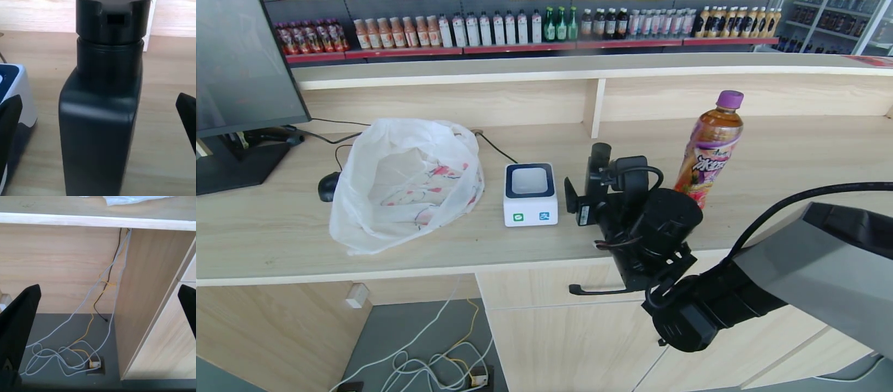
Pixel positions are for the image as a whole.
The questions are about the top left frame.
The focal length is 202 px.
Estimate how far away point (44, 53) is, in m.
0.388
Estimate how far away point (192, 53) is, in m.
0.382
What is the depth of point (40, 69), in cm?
33.7
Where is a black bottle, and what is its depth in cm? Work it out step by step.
Location: (102, 115)
Edges: (59, 97), (138, 107)
Size in the image = √((138 - 59)² + (107 - 97)²) = 80 px
Physical size ≈ 3.6 cm
Depth = focal length · physical size / size in the image = 202 · 3.6 / 80 = 9.1 cm
